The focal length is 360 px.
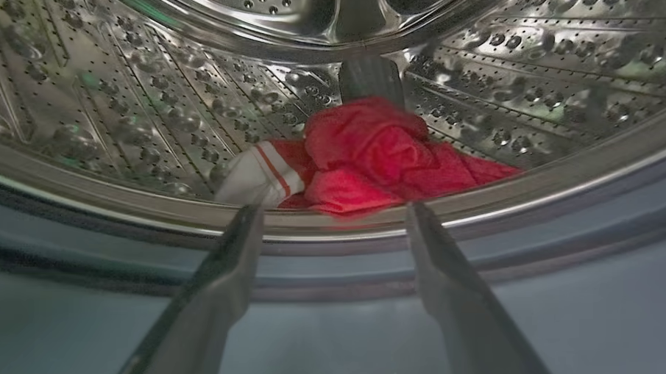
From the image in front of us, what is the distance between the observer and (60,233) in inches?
5.31

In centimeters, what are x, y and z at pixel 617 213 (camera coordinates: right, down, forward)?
(13.1, 1.2, 16.0)

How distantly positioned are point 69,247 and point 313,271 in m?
0.100

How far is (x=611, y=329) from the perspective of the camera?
0.440ft

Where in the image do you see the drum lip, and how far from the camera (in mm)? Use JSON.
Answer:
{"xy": [571, 177], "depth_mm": 175}

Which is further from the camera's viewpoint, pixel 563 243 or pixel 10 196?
pixel 563 243

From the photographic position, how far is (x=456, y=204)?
7.03 inches

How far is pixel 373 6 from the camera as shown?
1.219 ft

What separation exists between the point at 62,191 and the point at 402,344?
0.500 feet

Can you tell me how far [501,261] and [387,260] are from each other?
5.3 centimetres

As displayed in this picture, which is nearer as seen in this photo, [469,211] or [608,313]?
[608,313]

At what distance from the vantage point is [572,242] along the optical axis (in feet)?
0.536

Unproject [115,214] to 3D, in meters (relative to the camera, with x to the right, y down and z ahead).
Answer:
(-0.090, 0.012, 0.150)

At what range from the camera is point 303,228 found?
181 mm

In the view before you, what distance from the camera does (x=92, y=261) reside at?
5.51 inches

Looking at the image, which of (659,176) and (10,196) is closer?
(10,196)

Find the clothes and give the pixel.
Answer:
[380, 159]

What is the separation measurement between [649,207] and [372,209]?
124 millimetres

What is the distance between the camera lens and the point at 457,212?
0.584 feet
